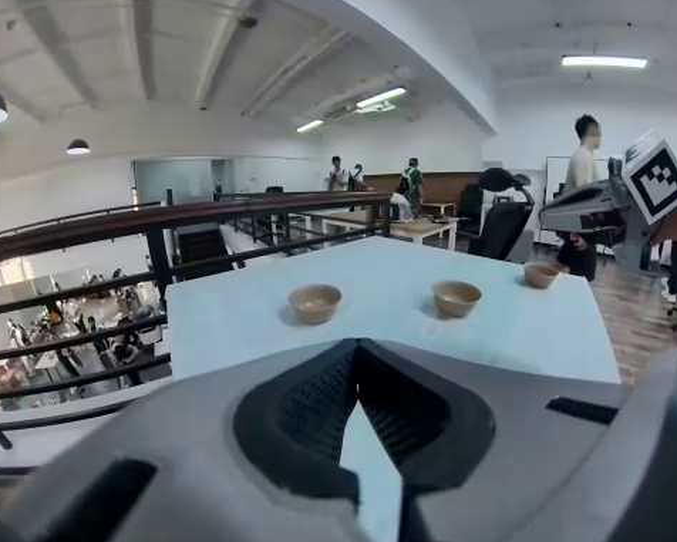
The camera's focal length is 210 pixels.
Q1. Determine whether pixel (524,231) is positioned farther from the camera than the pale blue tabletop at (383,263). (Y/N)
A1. Y

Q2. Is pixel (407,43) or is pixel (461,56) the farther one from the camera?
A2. pixel (461,56)

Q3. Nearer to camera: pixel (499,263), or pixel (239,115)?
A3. pixel (499,263)

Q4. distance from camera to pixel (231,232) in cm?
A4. 495

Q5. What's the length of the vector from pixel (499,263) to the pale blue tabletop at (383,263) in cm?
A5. 45

